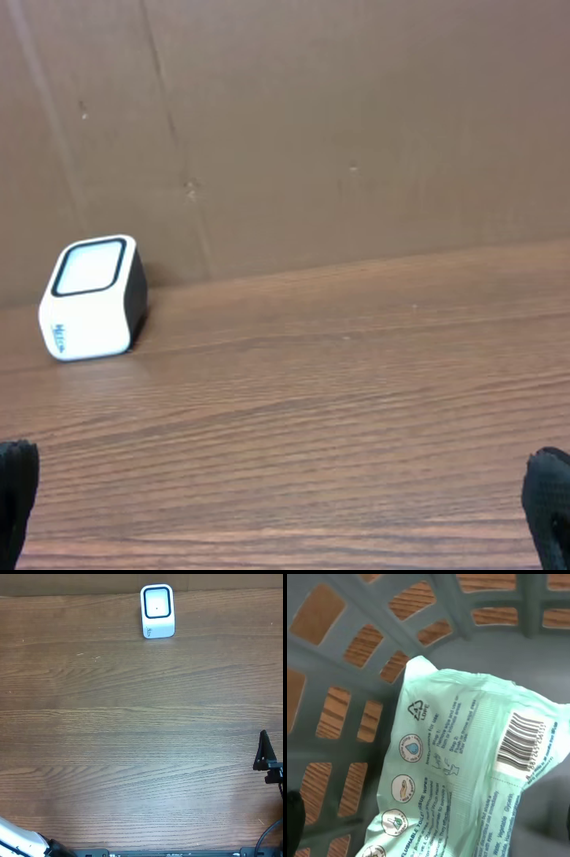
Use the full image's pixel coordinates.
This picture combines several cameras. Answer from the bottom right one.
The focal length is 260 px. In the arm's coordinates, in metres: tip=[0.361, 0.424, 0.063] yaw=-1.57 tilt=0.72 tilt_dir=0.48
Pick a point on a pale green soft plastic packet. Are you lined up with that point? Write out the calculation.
Pale green soft plastic packet: pixel (470, 755)
Spot straight below the gripper: (440, 801)
Gap right in the image ≈ 0.014 m
Gap up in the image ≈ 0.020 m
Image right, in the arm's axes = (cos(yaw), sin(yaw)) = (cos(-1.57), sin(-1.57)) = (0.001, -1.000)
Image up, in the arm's axes = (-sin(yaw), cos(yaw)) = (1.000, 0.001)
Move = gap right × image right + gap up × image up = 0.014 × (0.001, -1.000) + 0.020 × (1.000, 0.001) = (0.020, -0.014) m
Target = tip + move = (0.361, 0.424) + (0.020, -0.014) = (0.381, 0.410) m
Distance to move = √(0.020² + (-0.014)²) = 0.024 m
Lined up (within 0.02 m)? 0.024 ≥ 0.02, so no
